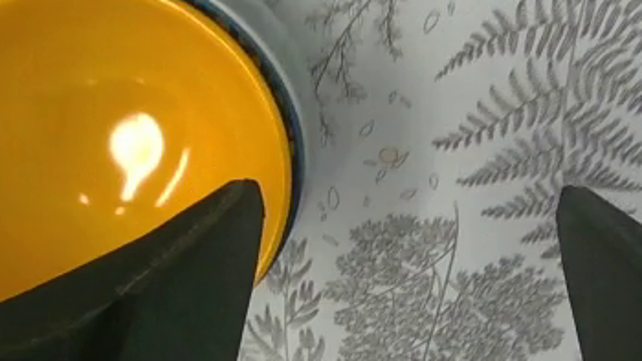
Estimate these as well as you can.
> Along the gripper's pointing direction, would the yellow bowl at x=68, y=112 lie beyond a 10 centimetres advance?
No
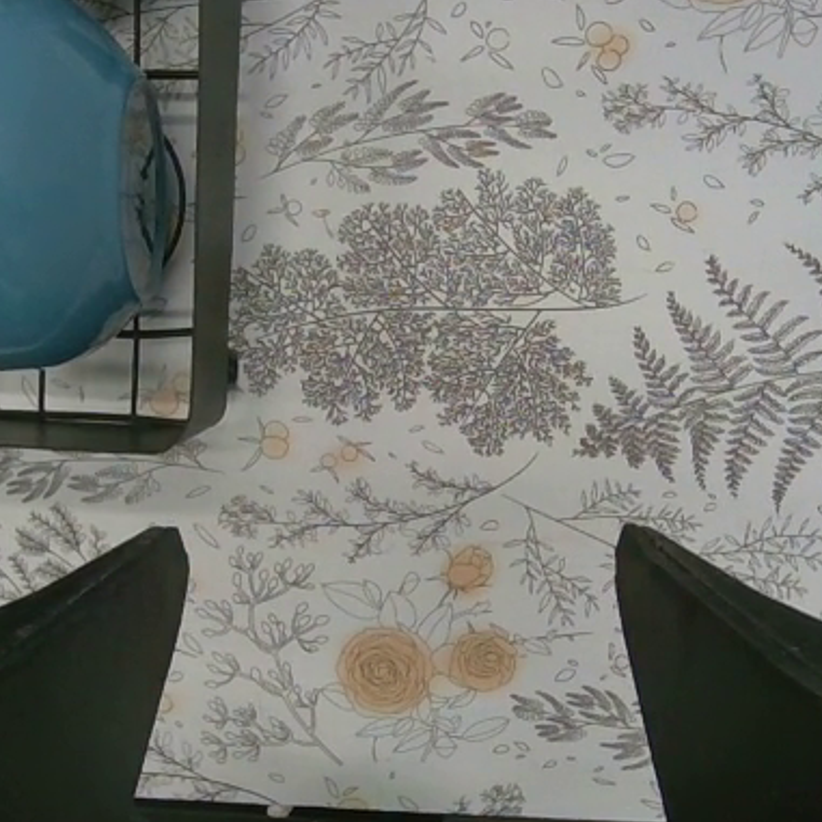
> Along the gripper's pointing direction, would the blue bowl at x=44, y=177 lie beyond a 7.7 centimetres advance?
Yes
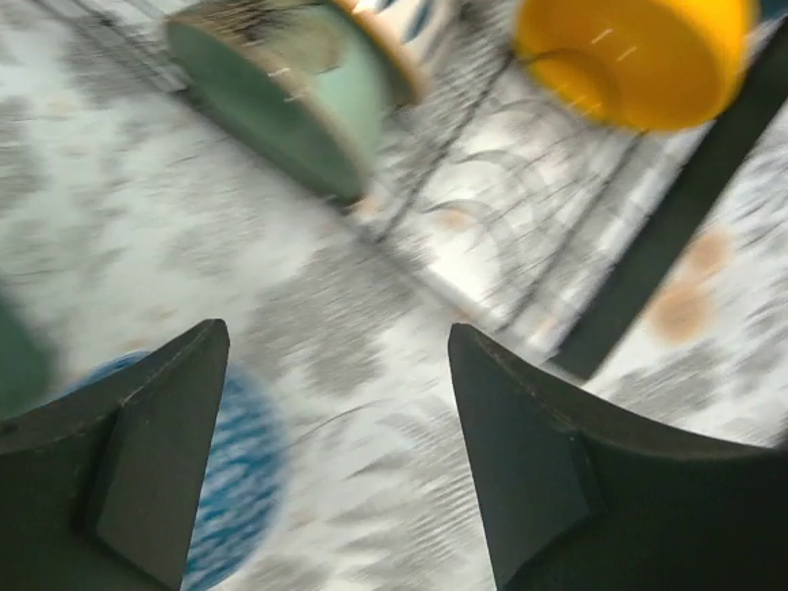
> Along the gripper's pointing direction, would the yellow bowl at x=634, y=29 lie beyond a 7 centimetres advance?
Yes
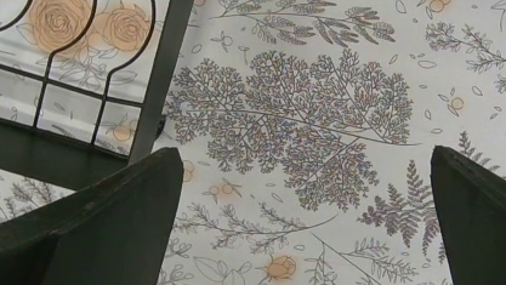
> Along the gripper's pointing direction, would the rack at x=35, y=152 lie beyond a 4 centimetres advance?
Yes
